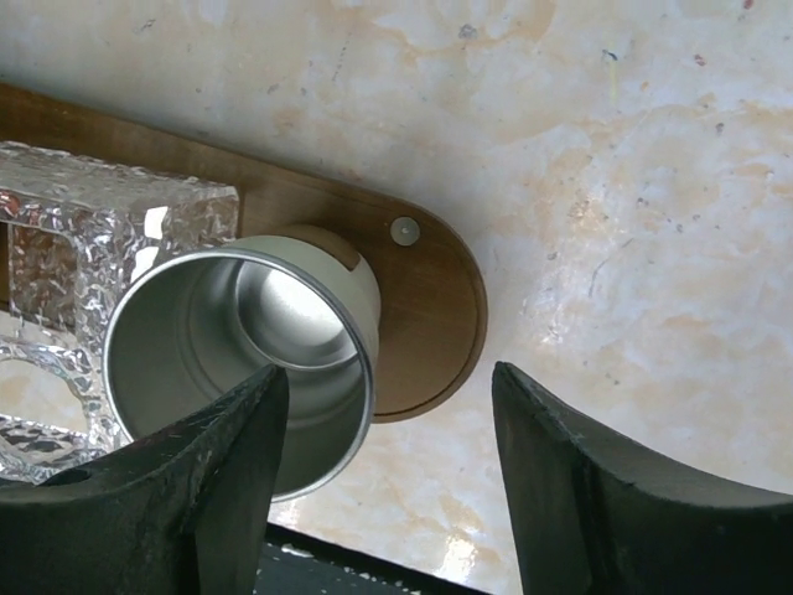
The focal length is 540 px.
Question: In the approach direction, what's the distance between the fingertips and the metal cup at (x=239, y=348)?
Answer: roughly 3.2 cm

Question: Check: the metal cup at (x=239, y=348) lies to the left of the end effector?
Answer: yes

